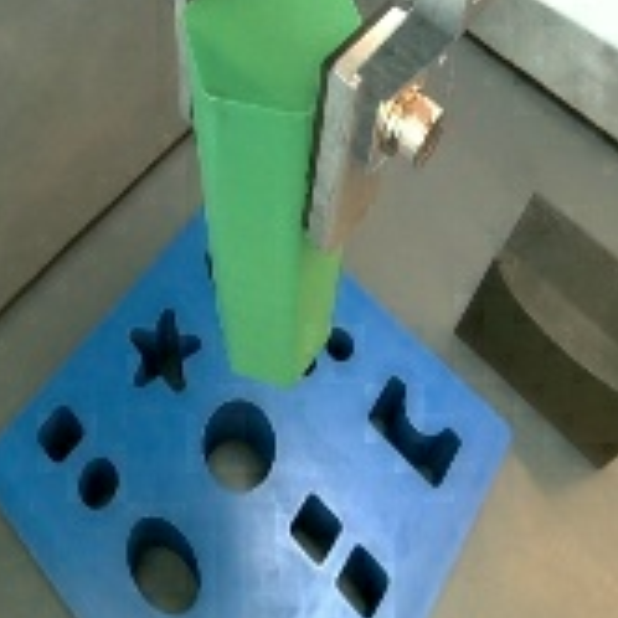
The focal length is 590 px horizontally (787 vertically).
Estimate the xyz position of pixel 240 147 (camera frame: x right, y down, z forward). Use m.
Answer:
(-0.016, -0.027, 0.129)

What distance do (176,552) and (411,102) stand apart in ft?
0.985

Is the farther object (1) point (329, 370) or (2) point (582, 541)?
(2) point (582, 541)

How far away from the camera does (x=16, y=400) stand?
385 mm

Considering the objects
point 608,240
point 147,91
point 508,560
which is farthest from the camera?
point 608,240

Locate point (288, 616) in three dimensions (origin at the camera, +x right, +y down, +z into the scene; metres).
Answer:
(-0.012, 0.122, 0.315)

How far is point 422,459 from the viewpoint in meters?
0.398

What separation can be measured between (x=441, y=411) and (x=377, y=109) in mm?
284

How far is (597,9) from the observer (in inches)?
2.79

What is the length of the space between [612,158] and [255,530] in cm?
43.5

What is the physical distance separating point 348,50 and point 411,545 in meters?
0.268

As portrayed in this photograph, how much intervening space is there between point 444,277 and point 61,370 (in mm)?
297

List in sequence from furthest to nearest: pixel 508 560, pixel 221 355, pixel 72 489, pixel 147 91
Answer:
pixel 147 91
pixel 508 560
pixel 221 355
pixel 72 489

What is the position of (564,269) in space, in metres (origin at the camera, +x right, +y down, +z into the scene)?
(0.200, -0.024, 0.488)

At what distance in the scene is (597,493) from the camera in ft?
1.407

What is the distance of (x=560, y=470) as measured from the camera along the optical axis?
43.1 cm

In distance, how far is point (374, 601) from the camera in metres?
0.359

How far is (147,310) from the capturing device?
0.372 metres

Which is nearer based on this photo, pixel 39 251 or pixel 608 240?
pixel 39 251

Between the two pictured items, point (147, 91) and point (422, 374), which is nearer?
point (422, 374)

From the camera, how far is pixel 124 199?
0.466m

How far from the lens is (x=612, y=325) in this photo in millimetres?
481

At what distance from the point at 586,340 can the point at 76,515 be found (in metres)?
0.383
